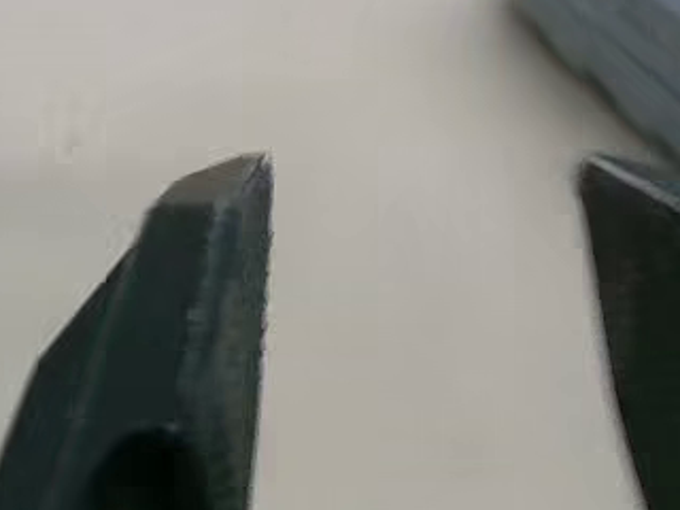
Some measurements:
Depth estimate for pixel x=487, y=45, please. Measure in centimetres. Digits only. 24.7
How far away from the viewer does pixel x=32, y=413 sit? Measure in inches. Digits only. 2.5
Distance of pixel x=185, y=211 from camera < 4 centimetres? No.
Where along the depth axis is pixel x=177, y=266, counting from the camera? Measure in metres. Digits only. 0.069
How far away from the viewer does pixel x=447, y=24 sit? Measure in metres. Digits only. 0.252
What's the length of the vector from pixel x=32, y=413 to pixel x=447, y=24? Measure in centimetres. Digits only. 21.3
